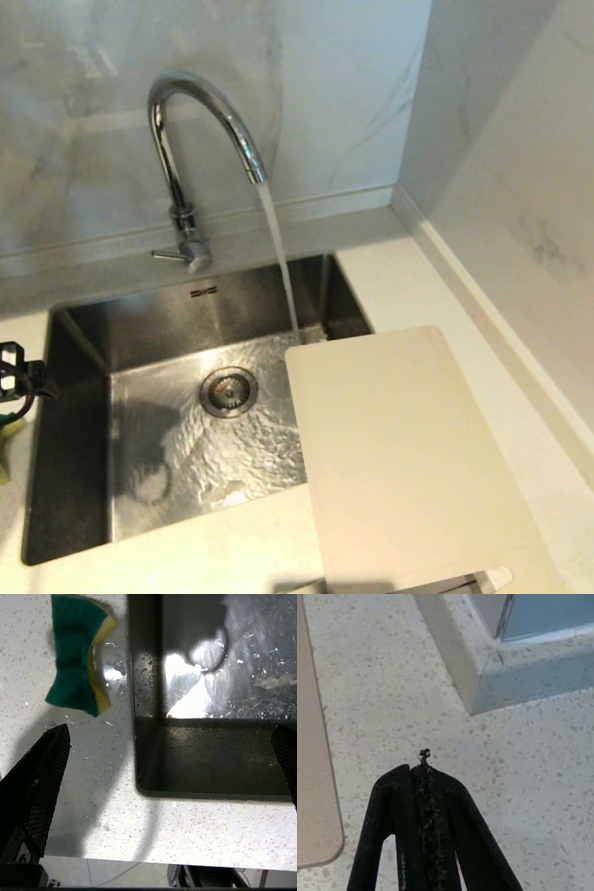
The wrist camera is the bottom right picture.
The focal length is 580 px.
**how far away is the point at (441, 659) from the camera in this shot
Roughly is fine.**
40cm

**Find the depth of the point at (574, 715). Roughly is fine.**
39cm

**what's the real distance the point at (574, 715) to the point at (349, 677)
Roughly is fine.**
15cm

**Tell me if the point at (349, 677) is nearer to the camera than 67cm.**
yes

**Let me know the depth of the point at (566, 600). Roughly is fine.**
35cm

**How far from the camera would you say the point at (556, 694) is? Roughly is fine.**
39cm

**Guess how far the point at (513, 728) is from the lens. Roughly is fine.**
38cm

